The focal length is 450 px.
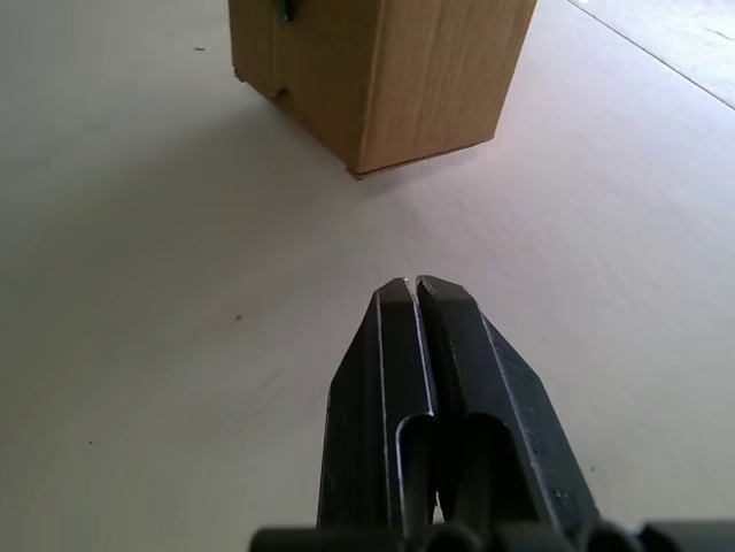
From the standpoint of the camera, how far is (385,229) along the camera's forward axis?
0.168 m

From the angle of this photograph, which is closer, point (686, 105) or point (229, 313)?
point (229, 313)

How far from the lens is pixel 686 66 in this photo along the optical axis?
0.250 metres

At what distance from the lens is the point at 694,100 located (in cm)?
23.1

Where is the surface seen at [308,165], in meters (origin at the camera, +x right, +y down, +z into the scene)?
(-0.025, -0.044, 0.183)

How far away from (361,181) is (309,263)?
0.151 ft

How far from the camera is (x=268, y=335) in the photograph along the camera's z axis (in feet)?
0.456

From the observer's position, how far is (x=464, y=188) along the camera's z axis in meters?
0.185

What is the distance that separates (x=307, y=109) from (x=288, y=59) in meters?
0.020

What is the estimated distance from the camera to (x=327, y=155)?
0.187 m

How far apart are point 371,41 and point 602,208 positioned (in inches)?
4.60

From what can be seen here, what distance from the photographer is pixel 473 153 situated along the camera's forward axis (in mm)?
198

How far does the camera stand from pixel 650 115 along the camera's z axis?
0.223m

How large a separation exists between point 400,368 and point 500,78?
15.7 cm

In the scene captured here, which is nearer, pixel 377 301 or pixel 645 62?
pixel 377 301

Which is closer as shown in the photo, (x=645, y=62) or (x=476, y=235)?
(x=476, y=235)

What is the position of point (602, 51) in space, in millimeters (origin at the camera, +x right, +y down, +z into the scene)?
(133, -128, 254)

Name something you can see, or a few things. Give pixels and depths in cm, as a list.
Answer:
- box (389,70): 14.7 cm
